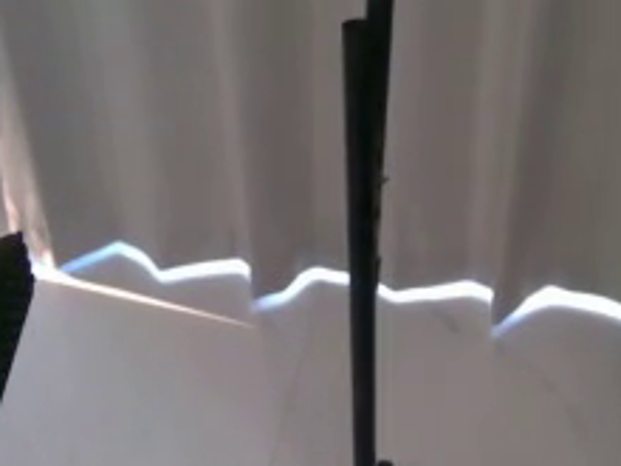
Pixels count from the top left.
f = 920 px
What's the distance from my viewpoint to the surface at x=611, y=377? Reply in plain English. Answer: Roughly 1.43 metres.
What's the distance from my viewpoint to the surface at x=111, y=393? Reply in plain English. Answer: Roughly 1.43 metres.
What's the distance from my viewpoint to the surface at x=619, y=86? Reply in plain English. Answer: Roughly 1.35 metres.
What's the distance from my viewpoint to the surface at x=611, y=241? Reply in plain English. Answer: Roughly 1.51 metres.
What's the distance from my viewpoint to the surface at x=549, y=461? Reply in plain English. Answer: Roughly 1.30 metres.
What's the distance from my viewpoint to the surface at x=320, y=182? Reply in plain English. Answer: Roughly 1.55 metres.
